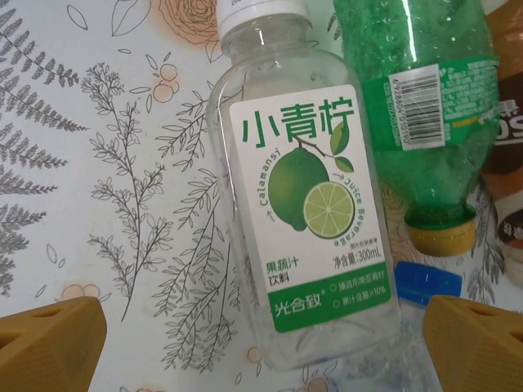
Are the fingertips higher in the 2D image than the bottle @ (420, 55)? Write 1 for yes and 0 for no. 0
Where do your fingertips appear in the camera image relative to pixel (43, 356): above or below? above
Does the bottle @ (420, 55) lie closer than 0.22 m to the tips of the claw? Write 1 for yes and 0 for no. 1
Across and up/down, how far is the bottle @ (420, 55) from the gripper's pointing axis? right by 0.058 m, up by 0.066 m
